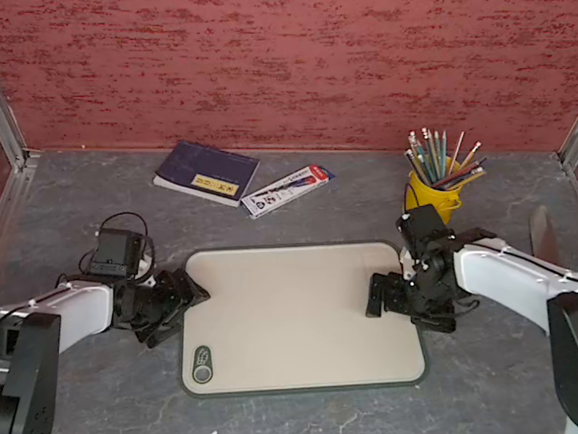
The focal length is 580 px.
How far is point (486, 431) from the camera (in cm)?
87.6
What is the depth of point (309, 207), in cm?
115.2
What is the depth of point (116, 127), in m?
1.228
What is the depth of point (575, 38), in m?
1.056
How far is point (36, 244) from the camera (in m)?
1.085
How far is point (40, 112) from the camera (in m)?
1.193
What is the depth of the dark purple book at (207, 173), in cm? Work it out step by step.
Real size ≈ 18.9 cm
Endpoints: (164, 162), (250, 184)
Size in the image = √((250 - 164)² + (184 - 162)²) = 89 px
Distance from the camera = focal length · real size / size in the image = 580 · 18.9 / 89 = 123.2 cm
